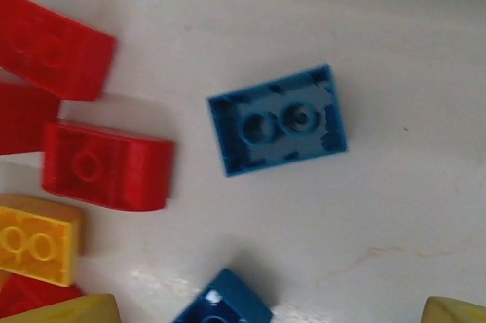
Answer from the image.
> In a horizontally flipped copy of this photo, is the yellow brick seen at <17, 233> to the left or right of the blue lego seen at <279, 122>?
right
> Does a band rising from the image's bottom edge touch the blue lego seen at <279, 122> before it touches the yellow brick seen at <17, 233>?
no
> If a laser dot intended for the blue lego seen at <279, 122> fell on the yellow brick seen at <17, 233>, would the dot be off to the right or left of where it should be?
left
